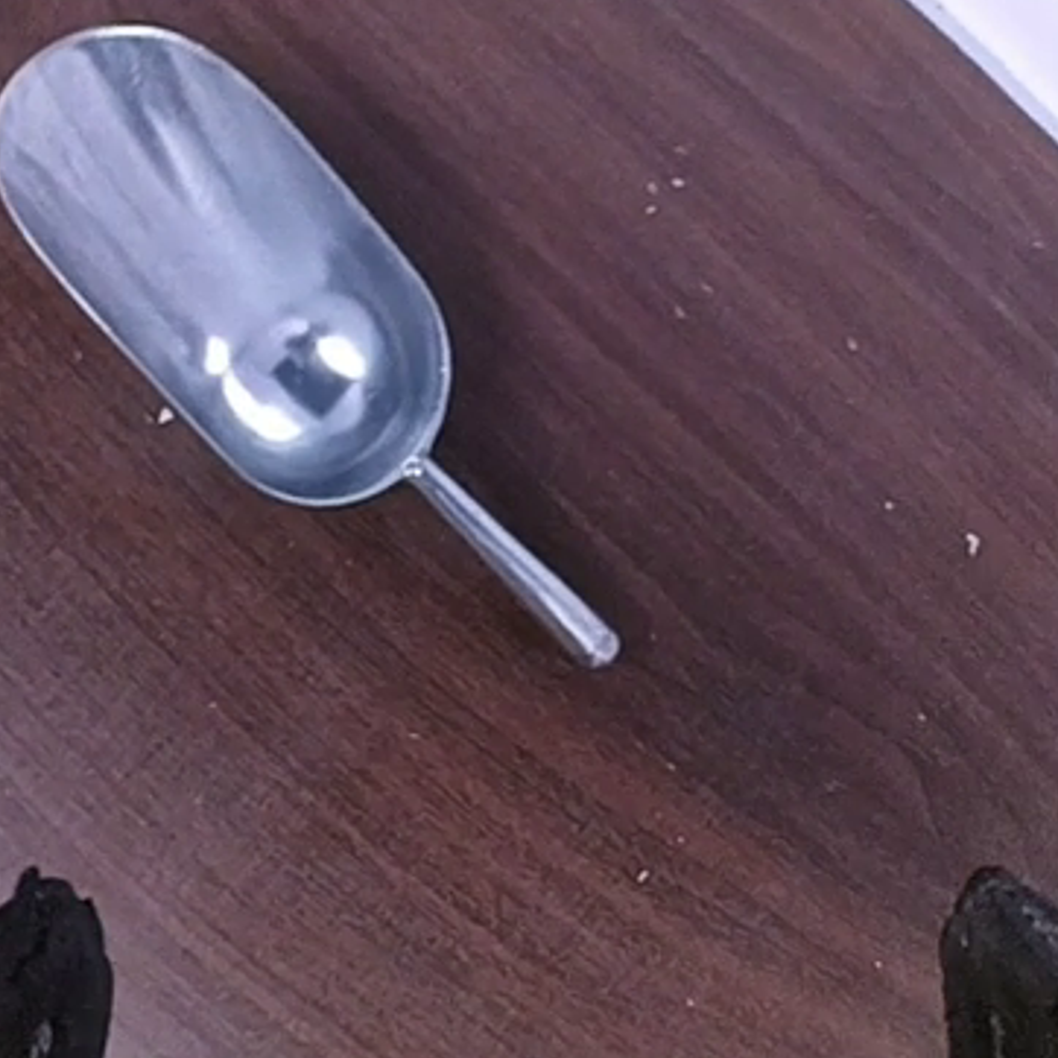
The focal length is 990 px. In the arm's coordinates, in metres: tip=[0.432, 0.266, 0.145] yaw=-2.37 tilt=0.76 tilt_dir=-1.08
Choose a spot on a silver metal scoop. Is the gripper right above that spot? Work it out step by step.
Silver metal scoop: pixel (162, 188)
Going straight down, the gripper lands at: (380, 830)
Error right in the image ≈ -0.051 m
Error up in the image ≈ 0.122 m
Image right, in the arm's axes = (cos(yaw), sin(yaw)) = (cos(-2.37), sin(-2.37)) = (-0.717, -0.697)
Image up, in the arm's axes = (-sin(yaw), cos(yaw)) = (0.697, -0.717)
Move = error right × image right + error up × image up = -0.051 × (-0.717, -0.697) + 0.122 × (0.697, -0.717) = (0.122, -0.052) m
Target = tip + move = (0.432, 0.266) + (0.122, -0.052) = (0.554, 0.214) m
Distance to move = √(0.122² + (-0.052)²) = 0.133 m
Lined up (within 0.02 m)? 0.133 ≥ 0.02, so no
